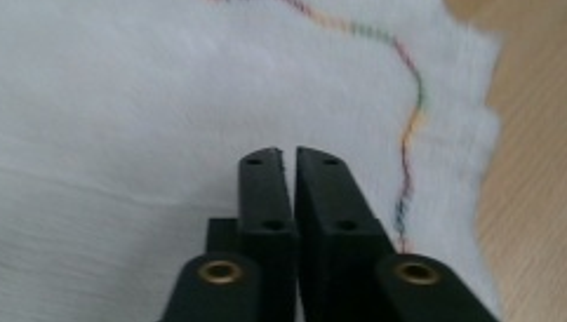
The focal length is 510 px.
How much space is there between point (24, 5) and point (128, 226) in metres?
0.07

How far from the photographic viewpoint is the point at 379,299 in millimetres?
69

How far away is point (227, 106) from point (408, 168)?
0.05m

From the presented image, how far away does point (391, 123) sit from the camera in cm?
15.3

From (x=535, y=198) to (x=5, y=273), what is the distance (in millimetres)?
141

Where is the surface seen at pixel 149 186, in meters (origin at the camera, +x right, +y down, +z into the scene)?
(-0.033, 0.006, 0.124)

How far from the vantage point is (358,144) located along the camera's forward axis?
0.479ft

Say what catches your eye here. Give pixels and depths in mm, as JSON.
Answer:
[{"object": "cloth", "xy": [31, 116], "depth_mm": 125}]

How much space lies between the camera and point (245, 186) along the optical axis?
0.09 metres

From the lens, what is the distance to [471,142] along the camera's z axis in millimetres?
157

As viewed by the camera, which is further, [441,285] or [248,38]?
[248,38]

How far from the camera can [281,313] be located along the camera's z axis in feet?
0.26

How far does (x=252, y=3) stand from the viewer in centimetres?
16.1

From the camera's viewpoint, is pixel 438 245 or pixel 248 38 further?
pixel 248 38

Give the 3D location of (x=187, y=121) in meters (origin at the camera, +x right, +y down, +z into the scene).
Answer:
(-0.026, -0.011, 0.135)

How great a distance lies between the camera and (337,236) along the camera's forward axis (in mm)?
75

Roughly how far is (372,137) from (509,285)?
5.2 centimetres

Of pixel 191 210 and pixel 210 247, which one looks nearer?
pixel 210 247
